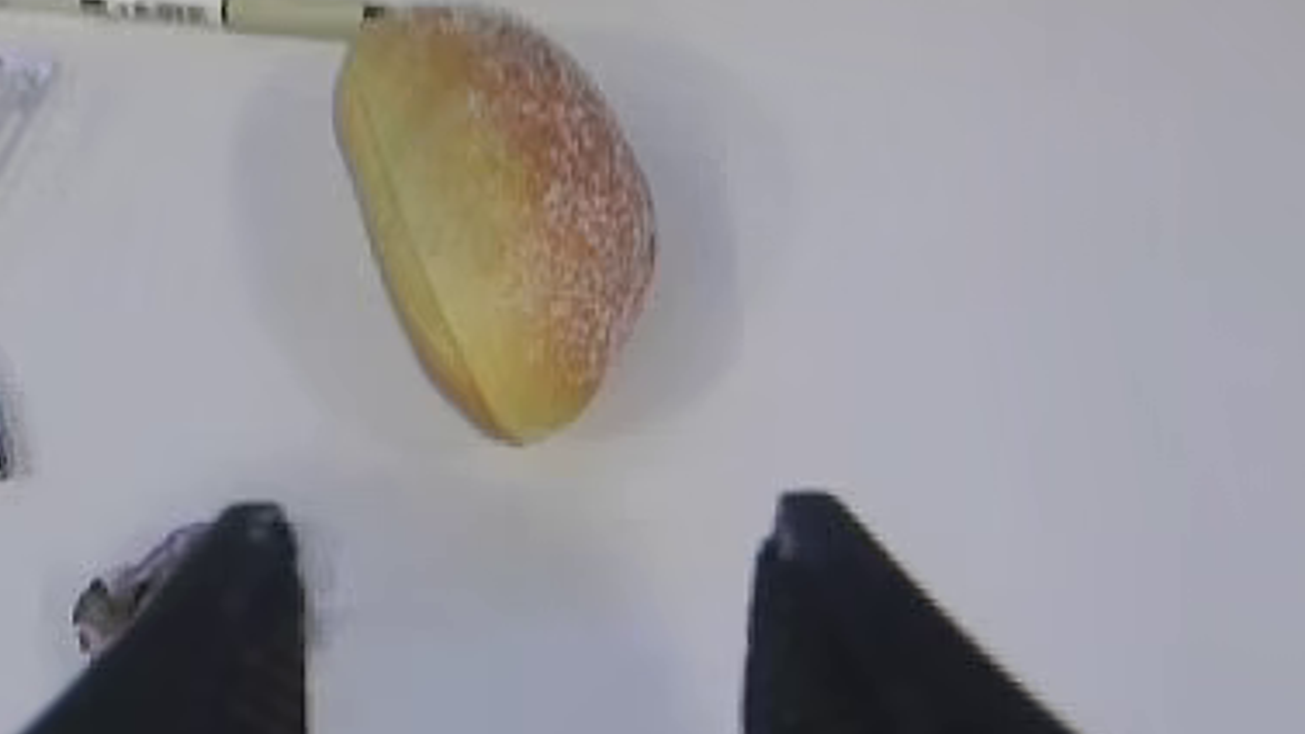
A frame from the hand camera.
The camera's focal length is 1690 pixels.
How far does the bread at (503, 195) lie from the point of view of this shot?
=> Around 13.9 in
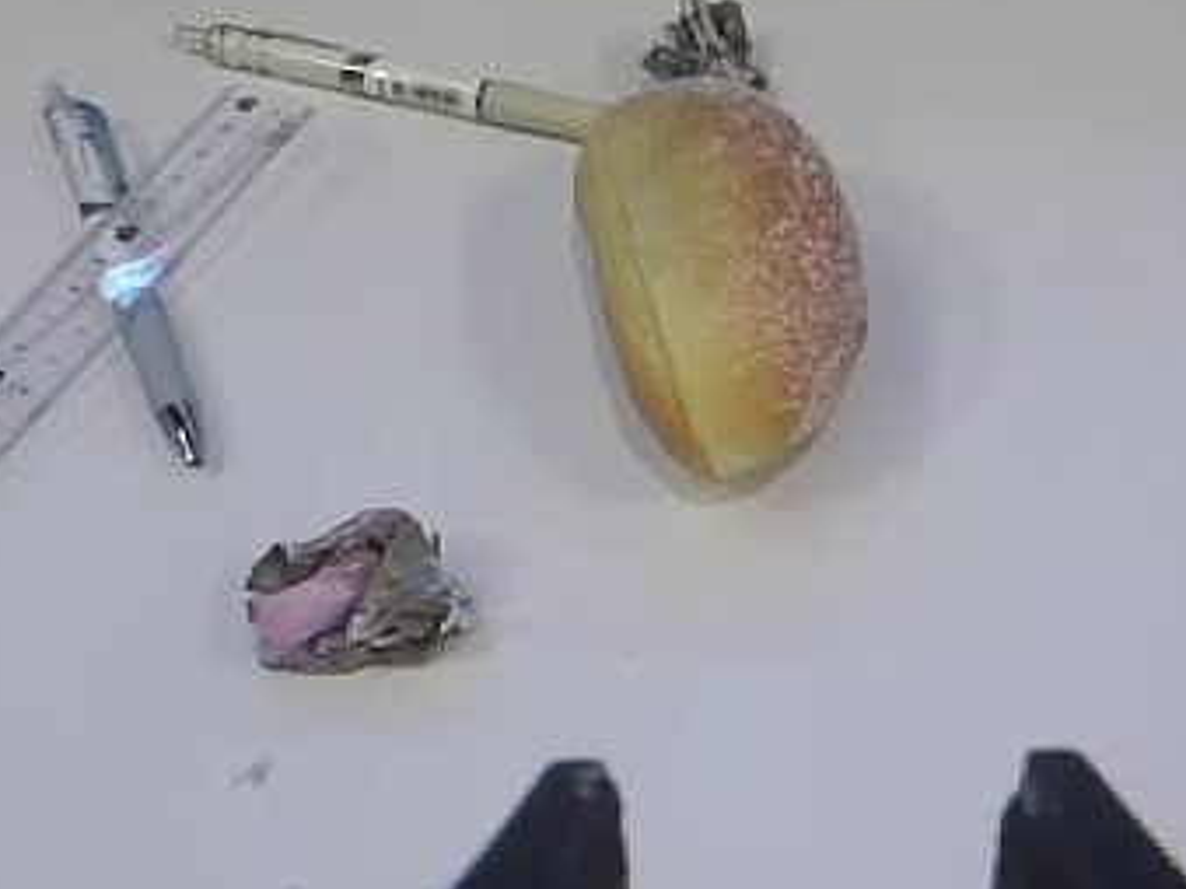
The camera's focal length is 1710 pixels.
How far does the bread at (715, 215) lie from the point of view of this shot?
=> Around 14.9 in
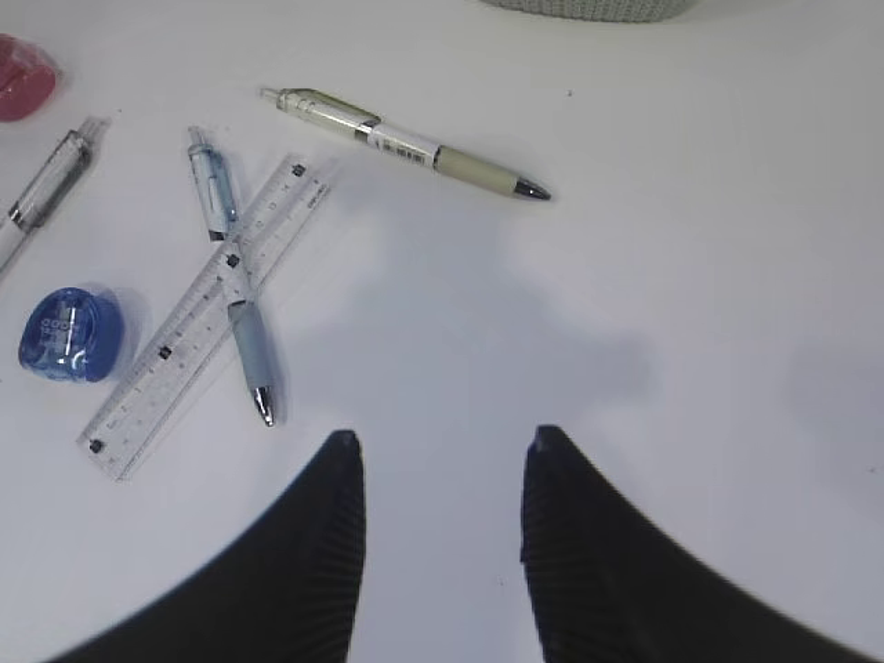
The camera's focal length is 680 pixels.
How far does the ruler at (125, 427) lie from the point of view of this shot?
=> Around 11.6 in
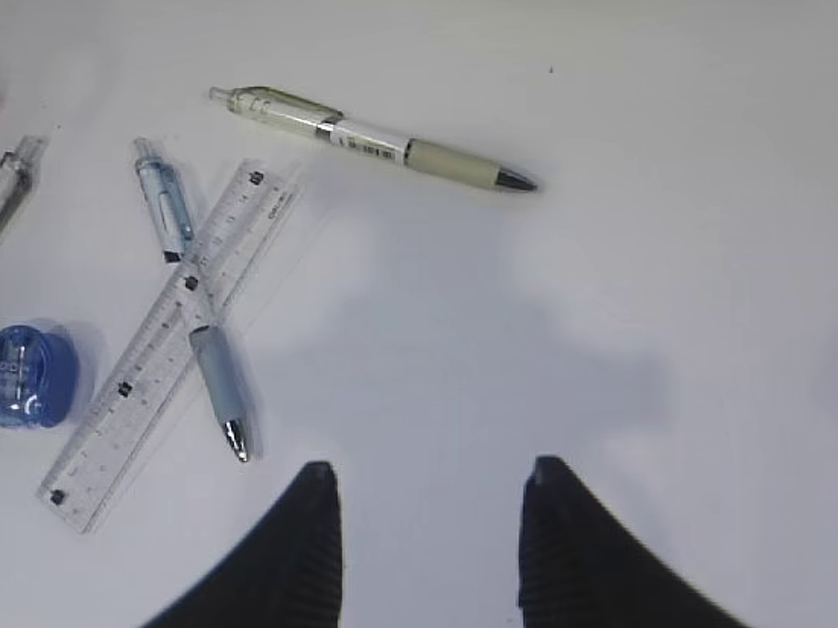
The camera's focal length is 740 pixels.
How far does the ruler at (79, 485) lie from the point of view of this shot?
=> Around 11.7 in
